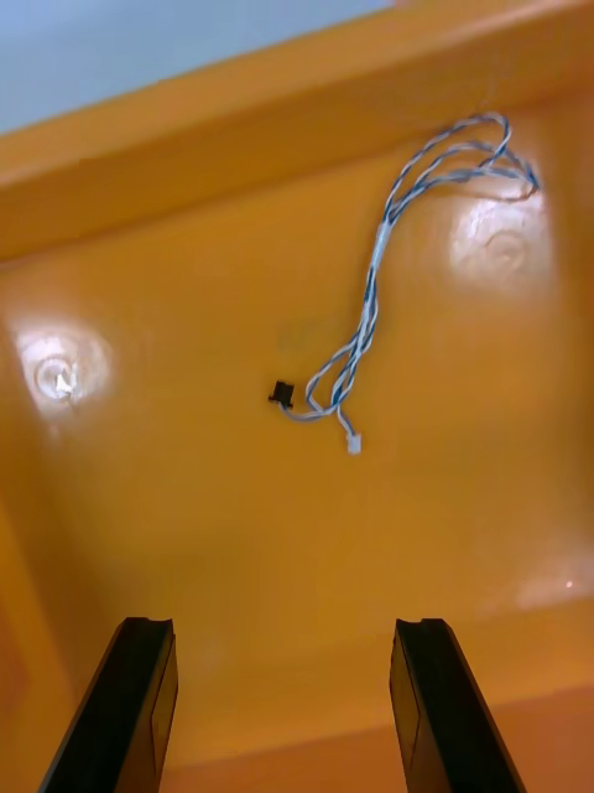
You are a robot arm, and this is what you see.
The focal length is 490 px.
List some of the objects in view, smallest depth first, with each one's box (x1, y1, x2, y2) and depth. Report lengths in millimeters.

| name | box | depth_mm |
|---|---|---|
| blue and white cable | [281, 113, 540, 453] | 203 |
| orange plastic bin | [0, 0, 594, 793] | 215 |

